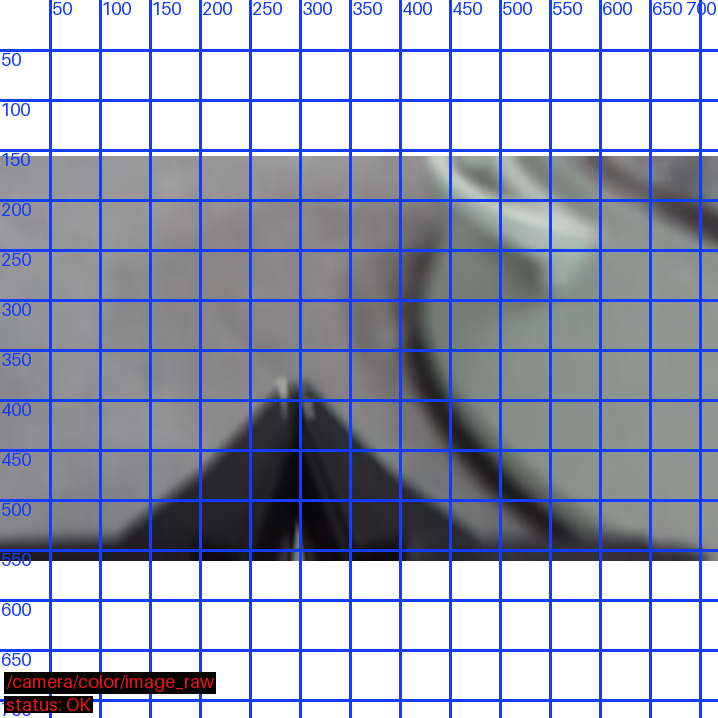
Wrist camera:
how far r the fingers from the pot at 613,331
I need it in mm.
129 mm
